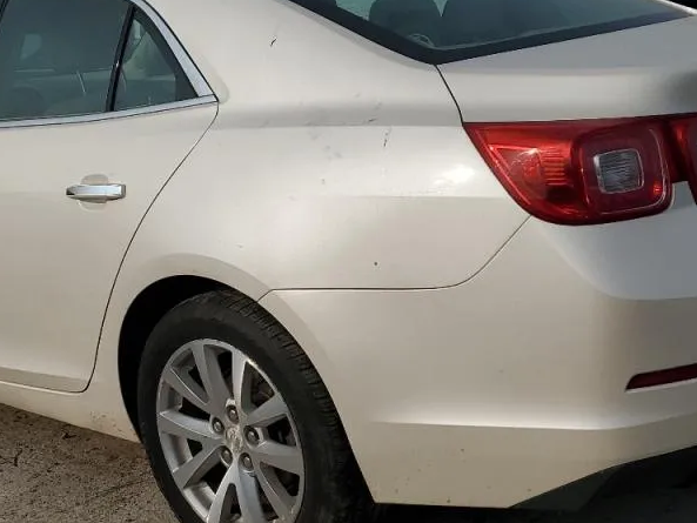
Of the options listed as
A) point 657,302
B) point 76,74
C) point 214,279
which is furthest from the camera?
point 76,74

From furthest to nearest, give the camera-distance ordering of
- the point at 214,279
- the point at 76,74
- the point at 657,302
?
the point at 76,74 → the point at 214,279 → the point at 657,302

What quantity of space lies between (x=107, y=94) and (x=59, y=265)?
50 centimetres

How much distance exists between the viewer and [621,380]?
8.91 feet

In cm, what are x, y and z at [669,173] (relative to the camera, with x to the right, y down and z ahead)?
(69, -19, 276)

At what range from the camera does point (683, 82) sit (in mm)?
2800

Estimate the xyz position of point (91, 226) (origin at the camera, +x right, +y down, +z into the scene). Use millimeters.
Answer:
(-704, -97, 3506)

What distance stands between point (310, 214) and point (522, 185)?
0.52m

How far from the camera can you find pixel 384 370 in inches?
115

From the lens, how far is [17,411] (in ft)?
15.9

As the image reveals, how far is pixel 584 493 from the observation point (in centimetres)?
285

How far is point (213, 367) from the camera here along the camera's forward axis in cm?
330

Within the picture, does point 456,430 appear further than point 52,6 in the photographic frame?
No

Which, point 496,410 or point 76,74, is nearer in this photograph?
point 496,410

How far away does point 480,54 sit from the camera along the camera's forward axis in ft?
10.4

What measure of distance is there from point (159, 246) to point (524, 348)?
103 centimetres

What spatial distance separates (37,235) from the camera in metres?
3.67

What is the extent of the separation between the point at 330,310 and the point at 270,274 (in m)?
0.18

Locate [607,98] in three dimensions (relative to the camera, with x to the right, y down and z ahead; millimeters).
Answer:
(554, -350, 2764)

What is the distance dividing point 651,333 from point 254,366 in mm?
1002

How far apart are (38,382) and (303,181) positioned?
131 cm

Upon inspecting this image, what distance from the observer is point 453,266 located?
281cm

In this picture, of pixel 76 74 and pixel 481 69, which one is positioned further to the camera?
pixel 76 74
